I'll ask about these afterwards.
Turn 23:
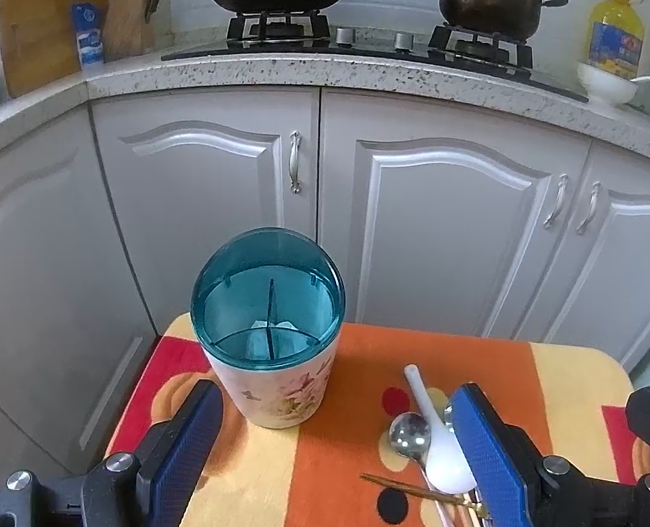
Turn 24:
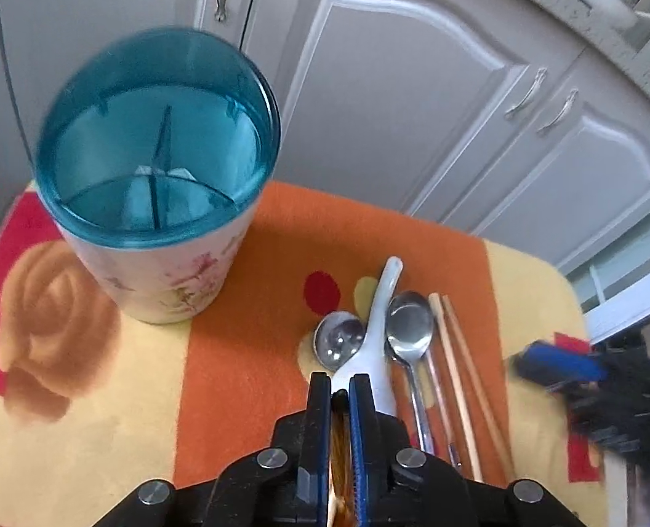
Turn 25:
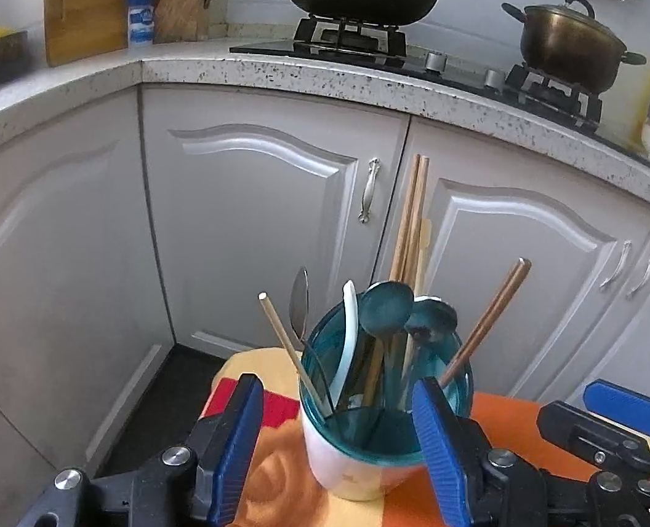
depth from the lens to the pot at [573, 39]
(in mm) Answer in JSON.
{"value_mm": 507}
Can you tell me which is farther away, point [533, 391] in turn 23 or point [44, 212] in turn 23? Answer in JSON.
{"value": "point [44, 212] in turn 23"}
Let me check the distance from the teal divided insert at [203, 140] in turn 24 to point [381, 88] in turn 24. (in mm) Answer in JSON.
{"value_mm": 394}
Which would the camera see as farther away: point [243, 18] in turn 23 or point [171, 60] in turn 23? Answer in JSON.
{"value": "point [243, 18] in turn 23"}
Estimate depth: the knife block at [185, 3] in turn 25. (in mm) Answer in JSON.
{"value_mm": 725}
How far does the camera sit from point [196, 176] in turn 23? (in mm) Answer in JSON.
{"value_mm": 653}
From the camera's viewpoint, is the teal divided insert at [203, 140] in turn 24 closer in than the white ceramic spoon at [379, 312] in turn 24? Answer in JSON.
{"value": true}
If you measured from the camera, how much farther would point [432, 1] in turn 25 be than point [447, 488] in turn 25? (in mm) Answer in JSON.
{"value_mm": 515}
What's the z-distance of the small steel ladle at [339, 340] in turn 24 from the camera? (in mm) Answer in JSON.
{"value_mm": 244}
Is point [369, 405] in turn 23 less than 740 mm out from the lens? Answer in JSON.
{"value": true}
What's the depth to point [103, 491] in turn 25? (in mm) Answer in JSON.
{"value_mm": 62}
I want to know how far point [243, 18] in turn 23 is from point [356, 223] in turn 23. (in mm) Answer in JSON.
{"value_mm": 554}
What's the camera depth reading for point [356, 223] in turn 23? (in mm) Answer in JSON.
{"value_mm": 666}
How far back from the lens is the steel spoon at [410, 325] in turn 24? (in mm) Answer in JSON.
{"value_mm": 270}
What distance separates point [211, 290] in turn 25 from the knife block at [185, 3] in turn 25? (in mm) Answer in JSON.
{"value_mm": 713}
